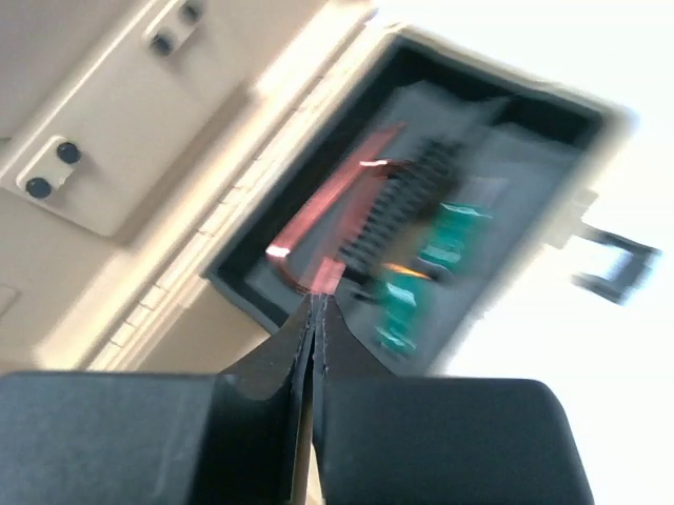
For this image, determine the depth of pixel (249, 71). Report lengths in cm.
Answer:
about 33.3 cm
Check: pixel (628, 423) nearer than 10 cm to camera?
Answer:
nope
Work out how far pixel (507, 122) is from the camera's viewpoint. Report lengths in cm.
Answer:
about 34.9 cm
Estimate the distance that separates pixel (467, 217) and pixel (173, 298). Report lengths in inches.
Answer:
about 9.7 in
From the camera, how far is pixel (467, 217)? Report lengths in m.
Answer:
about 0.313 m
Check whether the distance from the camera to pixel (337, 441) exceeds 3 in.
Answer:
nope
